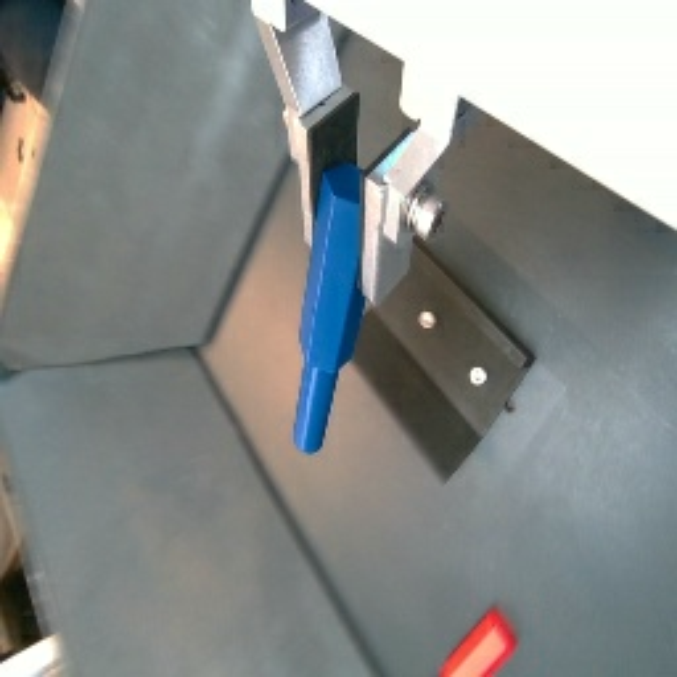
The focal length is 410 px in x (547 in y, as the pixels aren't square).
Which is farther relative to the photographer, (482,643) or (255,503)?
(255,503)

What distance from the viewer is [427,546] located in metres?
0.331

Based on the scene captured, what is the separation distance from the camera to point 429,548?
1.084 ft

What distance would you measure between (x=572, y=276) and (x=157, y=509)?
38.9 centimetres

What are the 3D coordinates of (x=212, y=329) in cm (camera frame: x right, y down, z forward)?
(-13.5, -0.8, 47.3)

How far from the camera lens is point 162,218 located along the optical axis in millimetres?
422

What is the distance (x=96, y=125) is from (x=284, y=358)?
24.4cm

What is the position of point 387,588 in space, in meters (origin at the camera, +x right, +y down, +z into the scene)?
(0.048, 0.160, 0.349)

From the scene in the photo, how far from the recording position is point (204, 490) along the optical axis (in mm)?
410

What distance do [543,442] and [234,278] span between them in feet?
1.061

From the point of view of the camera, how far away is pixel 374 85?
14.46 inches

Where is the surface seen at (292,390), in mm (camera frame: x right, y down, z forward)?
(-38, 39, 409)

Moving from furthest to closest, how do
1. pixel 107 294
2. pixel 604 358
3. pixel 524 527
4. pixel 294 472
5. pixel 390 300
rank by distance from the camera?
pixel 107 294 → pixel 294 472 → pixel 390 300 → pixel 524 527 → pixel 604 358

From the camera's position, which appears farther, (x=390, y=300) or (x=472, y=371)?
(x=390, y=300)

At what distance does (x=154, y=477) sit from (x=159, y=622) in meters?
0.103

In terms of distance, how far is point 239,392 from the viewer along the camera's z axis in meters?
0.447

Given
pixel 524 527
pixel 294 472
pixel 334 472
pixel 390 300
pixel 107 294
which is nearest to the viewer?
pixel 524 527

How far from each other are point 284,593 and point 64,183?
0.364 m

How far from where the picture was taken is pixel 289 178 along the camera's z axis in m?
0.417

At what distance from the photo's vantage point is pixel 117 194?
41.1cm

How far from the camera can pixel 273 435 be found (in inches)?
16.56

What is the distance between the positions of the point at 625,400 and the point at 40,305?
535 millimetres

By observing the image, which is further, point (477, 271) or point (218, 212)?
point (218, 212)
